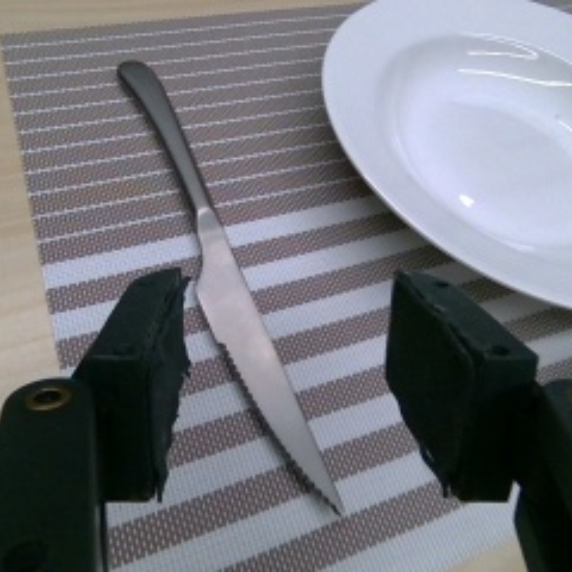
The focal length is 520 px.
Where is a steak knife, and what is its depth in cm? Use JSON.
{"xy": [237, 322], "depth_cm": 20.1}
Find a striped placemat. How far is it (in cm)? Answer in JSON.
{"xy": [98, 144], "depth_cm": 24.1}
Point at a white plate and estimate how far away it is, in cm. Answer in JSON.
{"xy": [539, 144], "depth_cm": 27.6}
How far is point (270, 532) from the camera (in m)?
0.167
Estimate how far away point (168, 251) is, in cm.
21.7
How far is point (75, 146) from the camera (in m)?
0.239
